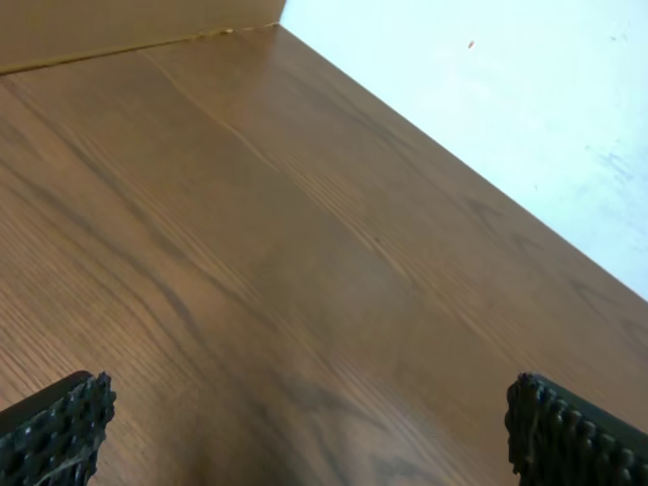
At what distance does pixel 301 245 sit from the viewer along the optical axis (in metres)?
0.515

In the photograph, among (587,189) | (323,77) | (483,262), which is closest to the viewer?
(483,262)

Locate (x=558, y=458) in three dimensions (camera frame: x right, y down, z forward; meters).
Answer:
(0.045, 0.041, 0.084)

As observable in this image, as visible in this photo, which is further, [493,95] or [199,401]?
[493,95]

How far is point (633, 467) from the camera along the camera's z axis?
0.214ft

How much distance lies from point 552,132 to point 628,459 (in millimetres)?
747

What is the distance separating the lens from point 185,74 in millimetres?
640

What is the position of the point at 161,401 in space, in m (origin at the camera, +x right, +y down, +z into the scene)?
(-0.131, 0.127, 0.346)

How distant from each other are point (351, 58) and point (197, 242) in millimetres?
539

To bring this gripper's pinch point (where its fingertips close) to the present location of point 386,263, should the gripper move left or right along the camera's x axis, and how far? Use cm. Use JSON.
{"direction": "right", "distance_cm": 8.2}

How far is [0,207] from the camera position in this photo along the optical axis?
0.394m

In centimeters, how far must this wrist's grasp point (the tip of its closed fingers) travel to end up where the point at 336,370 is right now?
34.4

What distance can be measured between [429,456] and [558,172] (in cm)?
53.5

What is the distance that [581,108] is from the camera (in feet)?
2.211

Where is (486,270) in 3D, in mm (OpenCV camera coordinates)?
(228, 39, 625)

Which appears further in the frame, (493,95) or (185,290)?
(493,95)

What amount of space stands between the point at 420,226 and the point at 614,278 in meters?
0.389

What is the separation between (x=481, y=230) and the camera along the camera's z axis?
0.686 m

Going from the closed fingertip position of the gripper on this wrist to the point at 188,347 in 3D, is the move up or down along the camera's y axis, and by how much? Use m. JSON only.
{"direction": "down", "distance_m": 0.059}

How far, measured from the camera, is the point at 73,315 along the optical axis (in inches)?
14.17

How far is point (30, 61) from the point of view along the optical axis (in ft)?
1.713

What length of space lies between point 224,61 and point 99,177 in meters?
0.341

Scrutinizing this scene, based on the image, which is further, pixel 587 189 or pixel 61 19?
pixel 587 189

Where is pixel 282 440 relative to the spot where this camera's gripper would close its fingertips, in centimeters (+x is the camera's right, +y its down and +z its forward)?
(-3.1, 13.2, 27.0)

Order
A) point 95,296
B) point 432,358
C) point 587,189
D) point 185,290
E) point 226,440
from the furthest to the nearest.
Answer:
1. point 587,189
2. point 432,358
3. point 185,290
4. point 95,296
5. point 226,440

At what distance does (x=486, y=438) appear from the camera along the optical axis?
0.447 metres

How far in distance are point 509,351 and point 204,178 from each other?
1.393 feet
